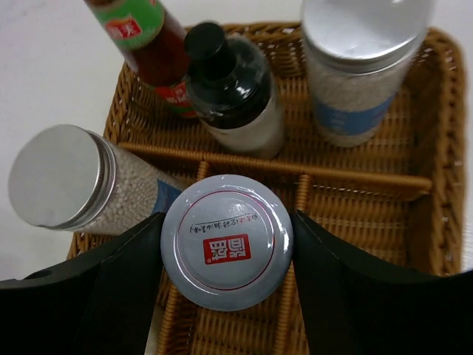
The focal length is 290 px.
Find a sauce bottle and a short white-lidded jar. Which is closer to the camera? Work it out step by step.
Sauce bottle: at (148, 36), depth ≈ 18.8 cm
Short white-lidded jar: at (227, 233), depth ≈ 12.4 cm
Compare the depths: 12.4 < 18.8
Closer: short white-lidded jar
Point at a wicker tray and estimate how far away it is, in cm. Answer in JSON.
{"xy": [388, 194], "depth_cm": 23.2}
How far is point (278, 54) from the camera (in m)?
0.27
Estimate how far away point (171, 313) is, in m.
0.22
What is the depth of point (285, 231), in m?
0.12
